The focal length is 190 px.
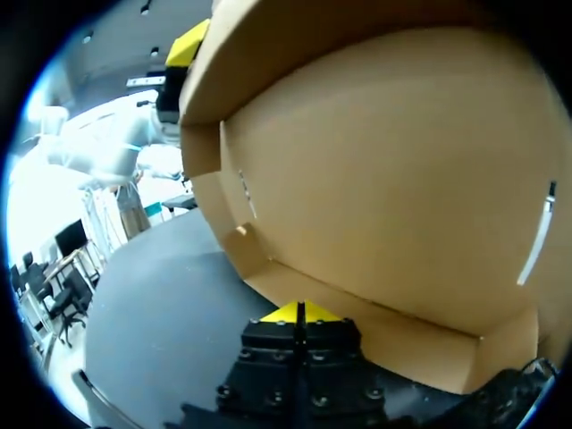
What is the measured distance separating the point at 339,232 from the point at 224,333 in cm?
10.2

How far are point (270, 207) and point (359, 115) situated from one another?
3.68 inches

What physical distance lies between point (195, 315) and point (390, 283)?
0.145 meters

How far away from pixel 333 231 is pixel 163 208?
2.714 m

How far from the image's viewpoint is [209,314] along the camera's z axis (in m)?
0.126

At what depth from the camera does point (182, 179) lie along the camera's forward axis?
162.4 centimetres

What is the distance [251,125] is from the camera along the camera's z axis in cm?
10.6

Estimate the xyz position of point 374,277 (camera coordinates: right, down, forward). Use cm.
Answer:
(4.3, 2.8, 9.9)

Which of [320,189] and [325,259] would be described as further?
[325,259]

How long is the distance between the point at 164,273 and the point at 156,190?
2485 millimetres

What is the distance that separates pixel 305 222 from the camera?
11.9 cm

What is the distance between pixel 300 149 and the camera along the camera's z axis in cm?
9.1

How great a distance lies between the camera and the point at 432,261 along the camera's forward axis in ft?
0.223

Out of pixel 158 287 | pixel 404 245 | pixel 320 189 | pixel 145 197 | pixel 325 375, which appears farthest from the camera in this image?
pixel 145 197

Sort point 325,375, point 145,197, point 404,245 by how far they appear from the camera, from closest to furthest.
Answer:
1. point 325,375
2. point 404,245
3. point 145,197

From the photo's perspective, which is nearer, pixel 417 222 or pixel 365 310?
pixel 417 222

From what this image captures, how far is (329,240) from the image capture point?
0.112 m

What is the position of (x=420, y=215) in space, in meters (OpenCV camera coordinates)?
(0.049, -0.005, 0.064)

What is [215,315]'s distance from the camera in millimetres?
125

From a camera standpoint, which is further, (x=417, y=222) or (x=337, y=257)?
(x=337, y=257)

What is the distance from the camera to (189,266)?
20.5 centimetres

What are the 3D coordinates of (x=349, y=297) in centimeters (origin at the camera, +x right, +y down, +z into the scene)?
(3.6, 4.8, 12.2)
